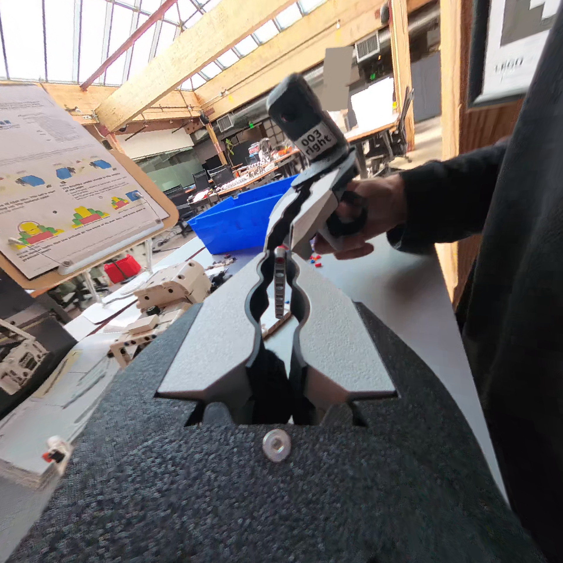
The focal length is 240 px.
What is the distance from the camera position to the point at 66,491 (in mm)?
46

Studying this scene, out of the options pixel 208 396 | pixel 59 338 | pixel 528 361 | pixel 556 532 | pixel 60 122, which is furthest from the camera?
pixel 60 122

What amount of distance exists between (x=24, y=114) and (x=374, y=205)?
0.758m

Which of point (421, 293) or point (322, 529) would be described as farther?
point (421, 293)

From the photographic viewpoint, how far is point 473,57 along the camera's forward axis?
0.461 metres

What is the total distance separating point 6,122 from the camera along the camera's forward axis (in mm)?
485

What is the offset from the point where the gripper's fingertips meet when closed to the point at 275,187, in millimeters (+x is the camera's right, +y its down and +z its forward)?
(-17, -252, 516)

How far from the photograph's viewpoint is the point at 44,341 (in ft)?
1.197

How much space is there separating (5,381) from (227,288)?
43.5 cm

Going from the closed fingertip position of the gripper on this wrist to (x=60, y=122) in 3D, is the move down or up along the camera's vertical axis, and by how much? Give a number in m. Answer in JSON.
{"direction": "up", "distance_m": 0.350}

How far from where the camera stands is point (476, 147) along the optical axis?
0.608 meters

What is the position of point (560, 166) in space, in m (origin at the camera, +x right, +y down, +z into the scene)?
(0.166, -0.068, 0.141)

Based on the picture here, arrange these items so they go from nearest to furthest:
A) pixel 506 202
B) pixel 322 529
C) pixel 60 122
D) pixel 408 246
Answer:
pixel 322 529, pixel 506 202, pixel 408 246, pixel 60 122

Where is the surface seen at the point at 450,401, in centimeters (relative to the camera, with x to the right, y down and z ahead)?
(4.4, 3.2, 6.2)

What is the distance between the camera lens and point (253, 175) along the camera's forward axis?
3645mm

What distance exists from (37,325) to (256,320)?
1.474 feet

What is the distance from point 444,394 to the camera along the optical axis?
0.064m

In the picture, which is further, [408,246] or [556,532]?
[408,246]

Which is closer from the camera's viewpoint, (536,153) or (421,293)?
(536,153)

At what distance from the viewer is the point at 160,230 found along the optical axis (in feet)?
1.808

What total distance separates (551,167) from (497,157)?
6.64 inches

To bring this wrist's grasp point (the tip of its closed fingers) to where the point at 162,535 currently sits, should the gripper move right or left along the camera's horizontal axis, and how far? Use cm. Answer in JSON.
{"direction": "left", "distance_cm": 2.0}

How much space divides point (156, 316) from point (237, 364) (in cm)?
20.4

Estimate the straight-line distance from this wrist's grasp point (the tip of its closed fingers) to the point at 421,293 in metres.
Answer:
0.183

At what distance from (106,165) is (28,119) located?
165 millimetres

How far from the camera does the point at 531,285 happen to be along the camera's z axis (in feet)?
0.494

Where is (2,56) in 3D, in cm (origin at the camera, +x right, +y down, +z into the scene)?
(-514.7, -415.2, 435.7)
